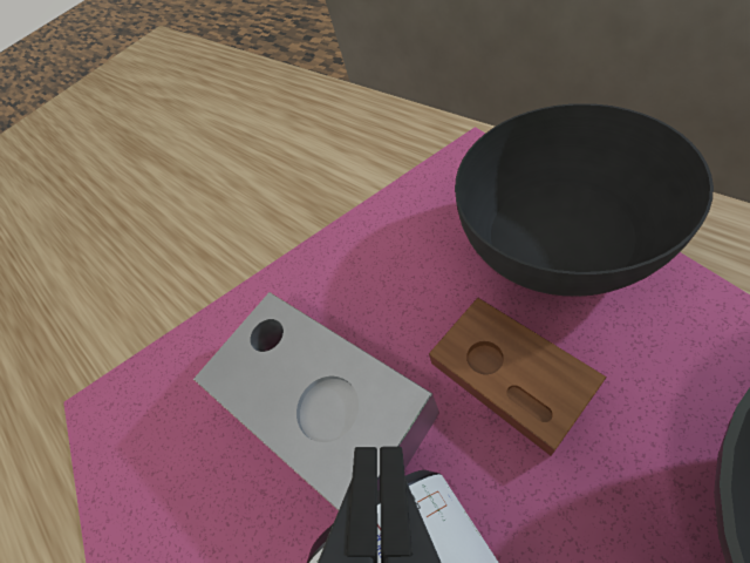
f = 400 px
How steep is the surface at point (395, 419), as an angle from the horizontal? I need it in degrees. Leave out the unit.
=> 0
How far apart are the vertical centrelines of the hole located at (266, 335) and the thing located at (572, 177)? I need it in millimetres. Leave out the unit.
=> 189
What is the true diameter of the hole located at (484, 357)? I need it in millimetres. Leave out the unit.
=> 19
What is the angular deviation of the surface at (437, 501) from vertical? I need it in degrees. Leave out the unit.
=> 36
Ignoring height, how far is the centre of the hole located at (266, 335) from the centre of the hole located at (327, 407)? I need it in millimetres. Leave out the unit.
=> 59
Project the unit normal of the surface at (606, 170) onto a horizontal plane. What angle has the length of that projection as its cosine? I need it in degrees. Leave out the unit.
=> 34
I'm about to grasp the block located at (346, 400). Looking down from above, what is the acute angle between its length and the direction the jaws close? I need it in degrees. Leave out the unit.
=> 37
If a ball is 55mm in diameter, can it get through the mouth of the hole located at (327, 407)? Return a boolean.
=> false
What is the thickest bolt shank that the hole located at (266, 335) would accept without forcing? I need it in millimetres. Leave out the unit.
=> 21
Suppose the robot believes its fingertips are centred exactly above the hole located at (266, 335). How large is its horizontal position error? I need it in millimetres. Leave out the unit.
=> 115
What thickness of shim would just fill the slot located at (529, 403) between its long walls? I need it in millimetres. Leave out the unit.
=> 8
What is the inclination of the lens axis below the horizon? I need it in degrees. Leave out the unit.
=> 55
